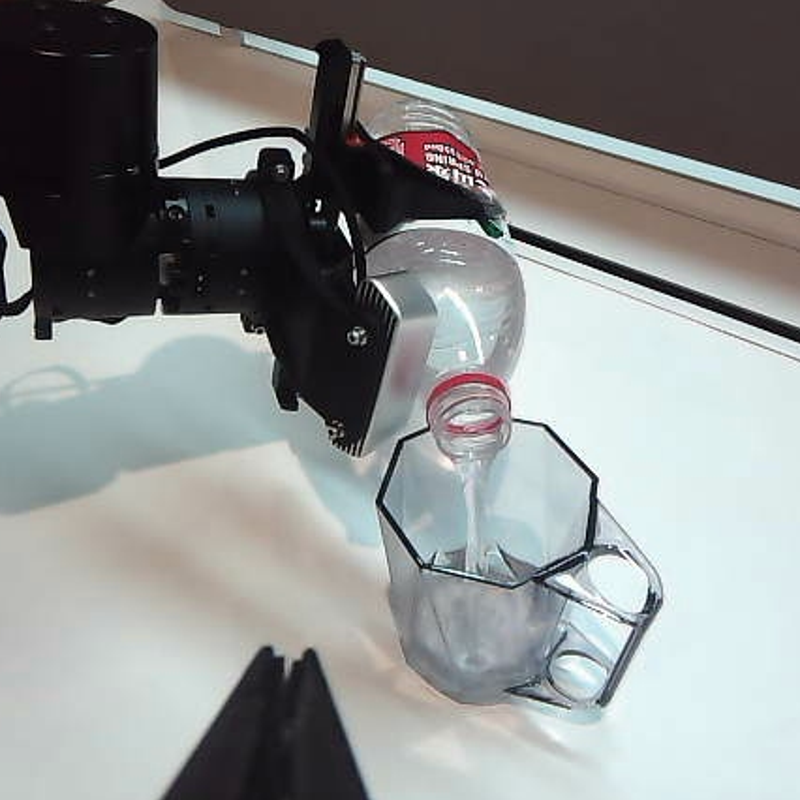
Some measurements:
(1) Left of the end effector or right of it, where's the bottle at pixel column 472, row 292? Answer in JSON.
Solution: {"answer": "right"}
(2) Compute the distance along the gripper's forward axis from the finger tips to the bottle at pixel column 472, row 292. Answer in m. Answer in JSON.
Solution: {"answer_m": 0.211}
